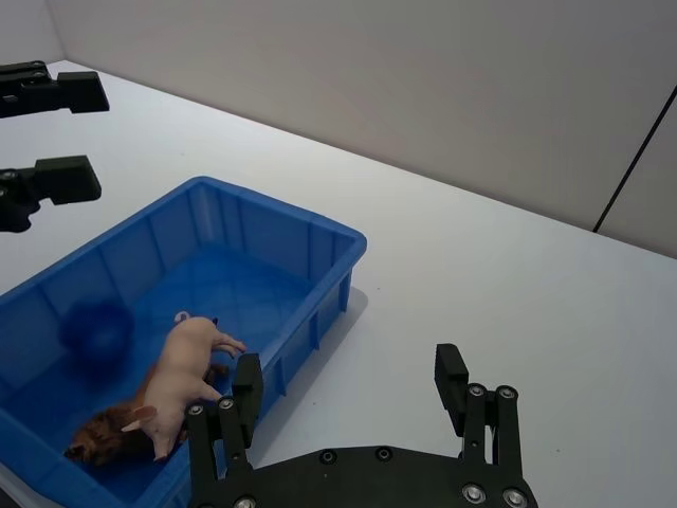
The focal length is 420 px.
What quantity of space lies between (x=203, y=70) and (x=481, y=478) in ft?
2.262

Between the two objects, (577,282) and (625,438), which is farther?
(577,282)

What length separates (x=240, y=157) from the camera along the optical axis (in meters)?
0.563

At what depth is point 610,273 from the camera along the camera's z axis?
1.394 ft

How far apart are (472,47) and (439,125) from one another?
0.095 metres

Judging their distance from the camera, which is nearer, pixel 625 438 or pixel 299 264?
pixel 625 438

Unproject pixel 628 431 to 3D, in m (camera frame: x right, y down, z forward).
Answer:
(0.210, 0.127, 0.297)

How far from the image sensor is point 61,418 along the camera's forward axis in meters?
0.280

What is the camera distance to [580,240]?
18.33 inches

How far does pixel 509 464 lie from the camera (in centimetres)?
12.8

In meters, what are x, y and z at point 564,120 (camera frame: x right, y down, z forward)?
(0.243, -0.143, 0.440)

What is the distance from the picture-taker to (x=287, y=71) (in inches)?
22.79

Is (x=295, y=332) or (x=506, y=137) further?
(x=506, y=137)

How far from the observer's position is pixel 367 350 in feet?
1.111

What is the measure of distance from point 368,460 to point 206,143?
55.0 cm

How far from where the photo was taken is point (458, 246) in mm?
447

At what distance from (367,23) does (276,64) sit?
0.152 meters

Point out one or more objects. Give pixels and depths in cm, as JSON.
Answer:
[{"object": "box", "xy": [318, 227], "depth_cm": 34.8}, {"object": "pig", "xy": [182, 373], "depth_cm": 25.5}]
